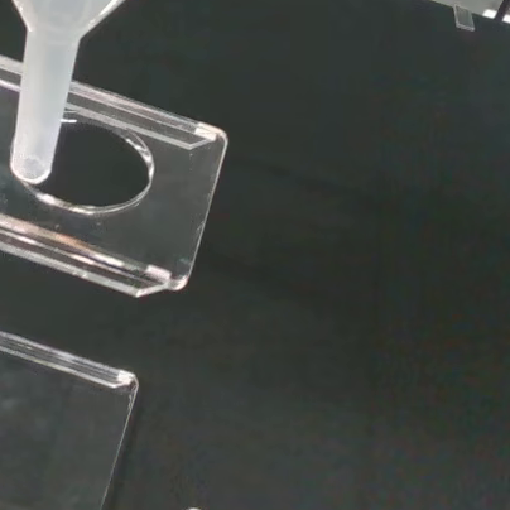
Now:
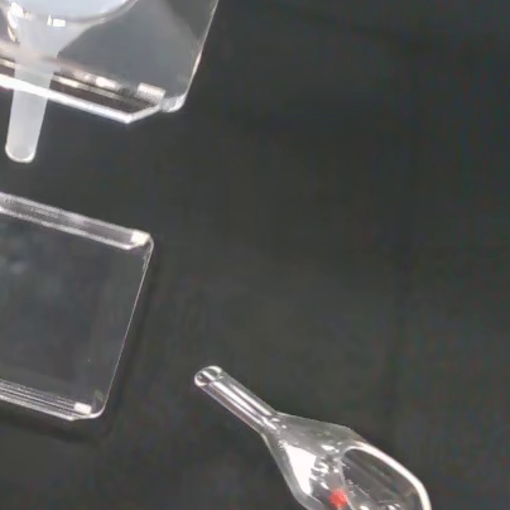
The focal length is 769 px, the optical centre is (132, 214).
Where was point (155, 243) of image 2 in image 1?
[140, 382]
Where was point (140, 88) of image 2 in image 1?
[150, 270]
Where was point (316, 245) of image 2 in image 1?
[289, 389]
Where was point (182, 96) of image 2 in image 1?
[185, 276]
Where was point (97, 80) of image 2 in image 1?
[113, 261]
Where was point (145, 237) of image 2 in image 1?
[131, 377]
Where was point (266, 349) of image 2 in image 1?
[244, 491]
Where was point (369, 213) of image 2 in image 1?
[337, 359]
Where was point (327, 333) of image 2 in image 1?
[300, 477]
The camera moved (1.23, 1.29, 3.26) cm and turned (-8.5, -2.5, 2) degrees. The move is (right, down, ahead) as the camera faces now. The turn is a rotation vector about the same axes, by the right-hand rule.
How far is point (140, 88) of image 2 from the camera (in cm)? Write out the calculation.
Match in image 1: (150, 270)
Lens distortion: small
Without the rotation = (150, 270) rotated by (8.5, 2.5, -2) degrees = (184, 154)
Disparity in y = 154 - 88 = 66 px
Pixels from centre = 154 - 214 = -60 px
Depth = (focal length * move down - pixels from centre * move ahead) / disparity = (769 * 1.29 - (-60) * 3.26) / 66 = (992.01 - (-195.6)) / 66 = 1187.61 / 66 = 18.0 cm
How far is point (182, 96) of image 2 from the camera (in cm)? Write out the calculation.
Match in image 1: (185, 276)
Lens distortion: small
Without the rotation = (185, 276) rotated by (8.5, 2.5, -2) degrees = (219, 159)
Disparity in y = 159 - 96 = 63 px
Pixels from centre = 159 - 214 = -55 px
Depth = (focal length * move down - pixels from centre * move ahead) / disparity = (769 * 1.29 - (-55) * 3.26) / 63 = (992.01 - (-179.3)) / 63 = 1171.31 / 63 = 18.6 cm
